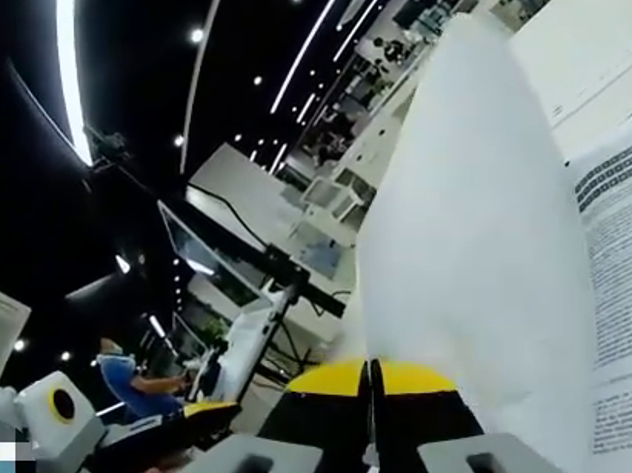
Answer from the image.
Prompt: Tell me how far into the scene the surface at (388,123) sits, measured from the camera.
Response: 2.50 meters

Prompt: Tell me how far into the scene the surface at (345,198) sits, measured from the camera.
Response: 3.29 meters

Prompt: Tell me how far into the scene the surface at (289,228) sits, measured from the camera.
Response: 4.52 meters

Prompt: Tell me how far into the scene the surface at (609,157) sits, measured from the camera.
Response: 0.18 meters

Prompt: Tell me how far into the scene the surface at (346,168) sits, measured from the camera.
Response: 3.06 meters

Prompt: Tell me how far into the scene the surface at (631,267) sits, measured from the camera.
Response: 0.13 meters

Prompt: Estimate the camera's range to the surface at (288,197).
Response: 3.98 meters

